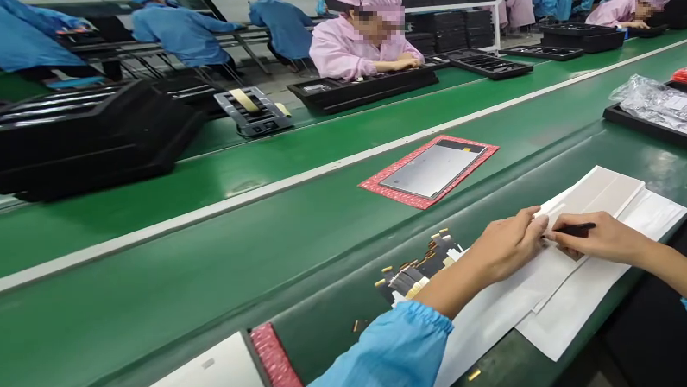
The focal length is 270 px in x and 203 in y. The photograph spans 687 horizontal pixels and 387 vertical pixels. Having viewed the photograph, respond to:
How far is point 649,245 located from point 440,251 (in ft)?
0.999

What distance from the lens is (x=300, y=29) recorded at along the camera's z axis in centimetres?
369.7

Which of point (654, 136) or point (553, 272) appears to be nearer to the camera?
point (553, 272)

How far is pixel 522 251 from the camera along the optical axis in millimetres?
298

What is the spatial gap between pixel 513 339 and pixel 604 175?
1.245 feet

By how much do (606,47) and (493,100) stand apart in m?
0.991

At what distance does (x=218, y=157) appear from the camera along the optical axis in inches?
42.18

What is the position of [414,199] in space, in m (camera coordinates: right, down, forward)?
(0.120, 0.025, 0.571)

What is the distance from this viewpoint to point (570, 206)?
373 millimetres

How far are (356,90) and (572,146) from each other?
821mm

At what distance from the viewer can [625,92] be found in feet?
1.537

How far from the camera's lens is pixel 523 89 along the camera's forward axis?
85.8 centimetres

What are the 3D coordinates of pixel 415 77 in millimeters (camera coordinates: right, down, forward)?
(209, -589, 1032)

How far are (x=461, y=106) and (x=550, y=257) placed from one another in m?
0.751

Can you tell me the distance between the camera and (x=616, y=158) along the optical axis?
0.414m

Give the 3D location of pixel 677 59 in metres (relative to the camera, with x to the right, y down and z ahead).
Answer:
(1.894, -1.085, 0.817)

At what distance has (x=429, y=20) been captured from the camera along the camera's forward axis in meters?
1.751

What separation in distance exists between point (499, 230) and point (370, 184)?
1.226ft

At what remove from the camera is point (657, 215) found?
0.959ft
